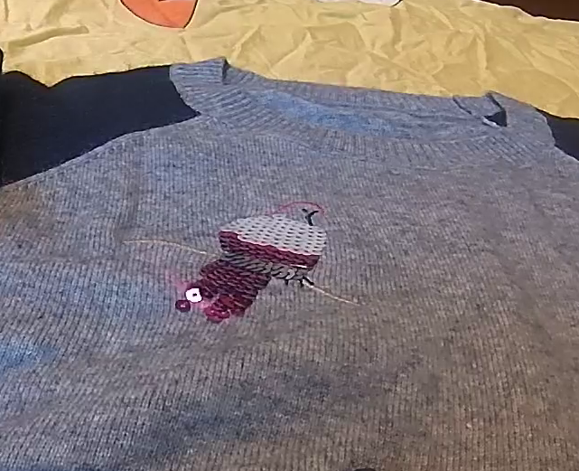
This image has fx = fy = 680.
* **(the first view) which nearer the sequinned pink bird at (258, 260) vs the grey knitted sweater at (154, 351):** The grey knitted sweater.
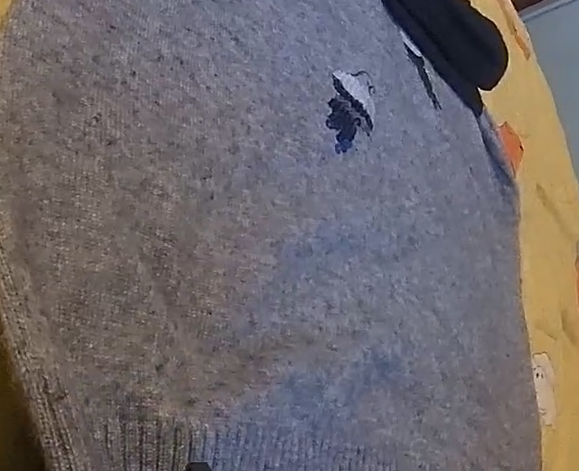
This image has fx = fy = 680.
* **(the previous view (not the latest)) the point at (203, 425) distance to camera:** 0.153 m.
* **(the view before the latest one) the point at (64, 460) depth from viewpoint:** 0.135 m.
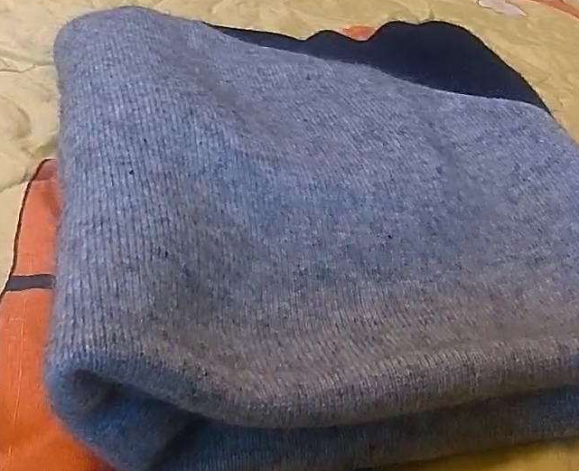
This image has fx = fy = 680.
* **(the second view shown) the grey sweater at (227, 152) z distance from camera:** 0.232 m.
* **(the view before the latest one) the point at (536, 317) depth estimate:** 0.530 m.
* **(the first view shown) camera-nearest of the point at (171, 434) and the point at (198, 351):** The point at (171, 434).
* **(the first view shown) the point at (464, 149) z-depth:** 0.320 m.
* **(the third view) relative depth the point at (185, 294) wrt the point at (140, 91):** -0.053 m.
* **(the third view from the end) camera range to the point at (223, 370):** 0.169 m.
